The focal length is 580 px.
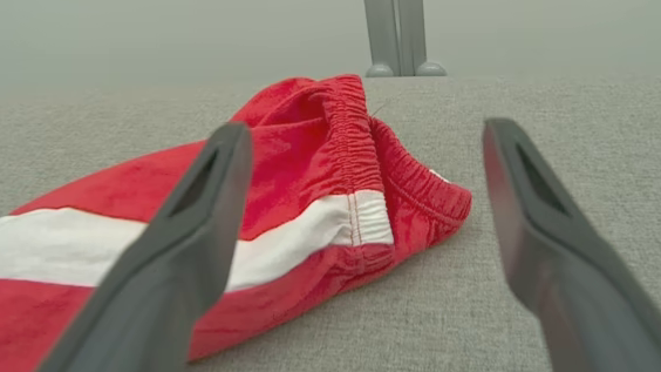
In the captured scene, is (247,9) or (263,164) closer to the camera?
(263,164)

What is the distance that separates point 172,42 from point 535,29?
49.7 centimetres

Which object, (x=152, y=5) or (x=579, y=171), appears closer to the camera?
(x=579, y=171)

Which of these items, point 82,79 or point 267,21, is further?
point 82,79

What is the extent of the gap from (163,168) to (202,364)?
8.3 centimetres

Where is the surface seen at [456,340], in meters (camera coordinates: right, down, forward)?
(0.050, 0.061, 0.242)

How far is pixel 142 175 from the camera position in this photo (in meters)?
0.258

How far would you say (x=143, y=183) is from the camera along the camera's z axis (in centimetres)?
25.7

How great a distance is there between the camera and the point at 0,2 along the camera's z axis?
84.6 centimetres

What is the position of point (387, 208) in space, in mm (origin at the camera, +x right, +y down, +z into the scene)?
(26, 10, 268)

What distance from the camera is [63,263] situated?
23.9 centimetres

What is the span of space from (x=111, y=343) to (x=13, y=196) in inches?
13.79

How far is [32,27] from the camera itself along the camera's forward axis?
0.859 metres

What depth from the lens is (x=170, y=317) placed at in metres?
0.077

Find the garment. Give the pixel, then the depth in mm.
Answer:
[66, 284], 237 mm

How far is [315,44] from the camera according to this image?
76.4 centimetres

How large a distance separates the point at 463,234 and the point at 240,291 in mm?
115

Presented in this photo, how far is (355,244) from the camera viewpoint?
0.247 m
